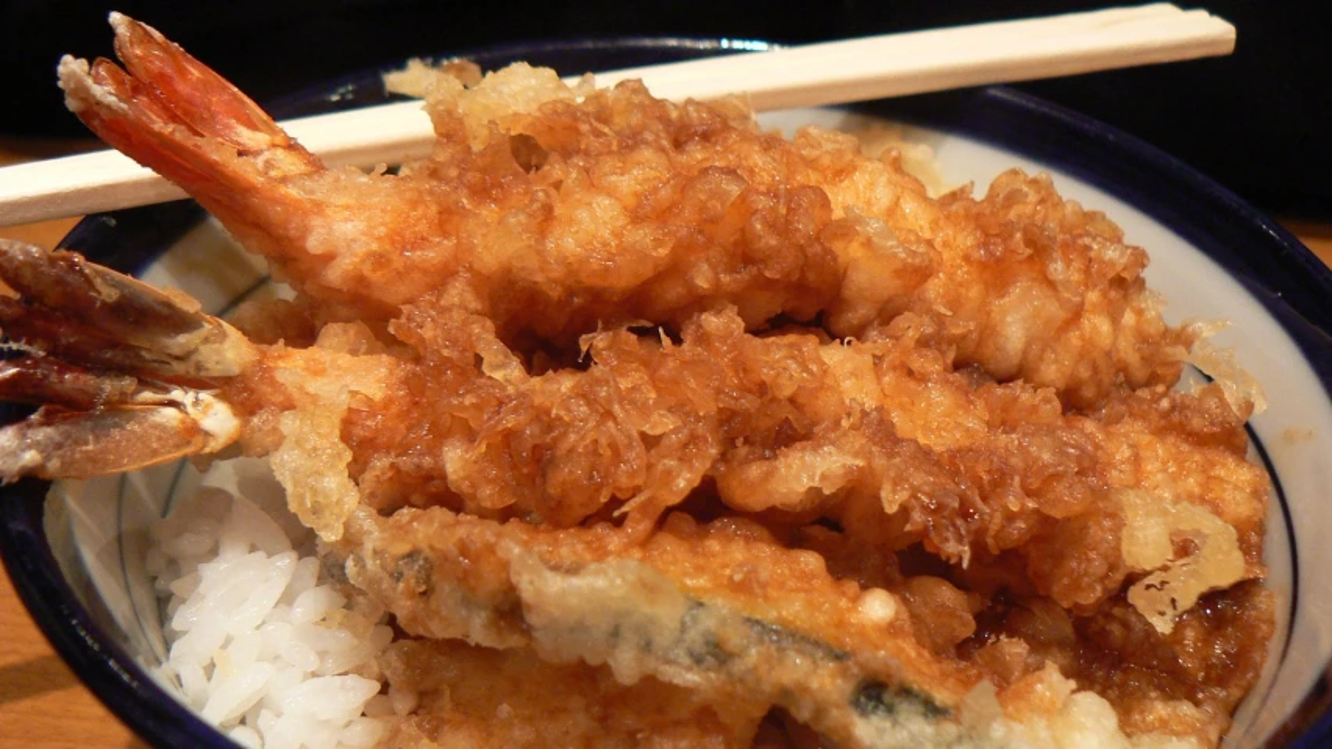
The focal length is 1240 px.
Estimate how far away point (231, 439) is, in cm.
13.6
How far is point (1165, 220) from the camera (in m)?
0.183
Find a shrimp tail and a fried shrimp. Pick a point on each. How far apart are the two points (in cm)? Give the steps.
Shrimp tail: pixel (180, 119), depth ≈ 14.7 cm
Fried shrimp: pixel (639, 219), depth ≈ 14.4 cm
Gap across the image ≈ 5.6 cm
Depth gap = 14.7 − 14.4 = 0.3 cm
Straight-line distance = √(gap across the image² + depth gap²) = √(5.6² + 0.3²) = 5.6 cm
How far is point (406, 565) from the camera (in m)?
0.127
